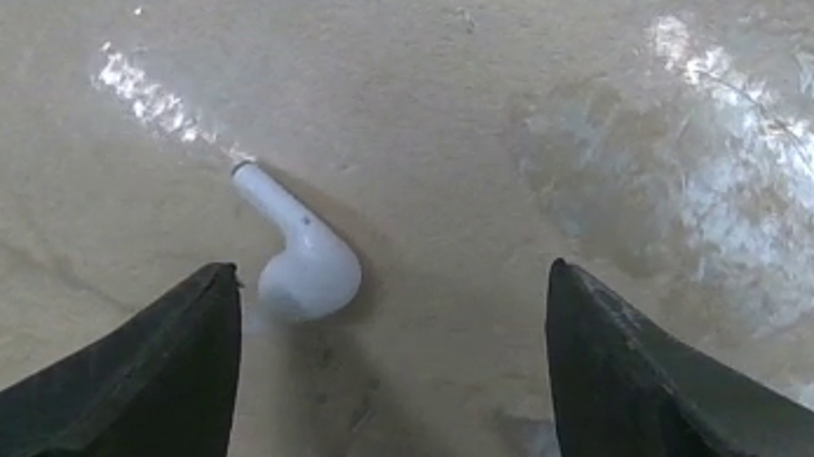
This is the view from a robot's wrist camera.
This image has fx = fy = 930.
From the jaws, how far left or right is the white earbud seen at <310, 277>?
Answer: left by 1.5cm
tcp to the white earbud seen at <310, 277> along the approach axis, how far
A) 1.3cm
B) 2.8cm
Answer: A
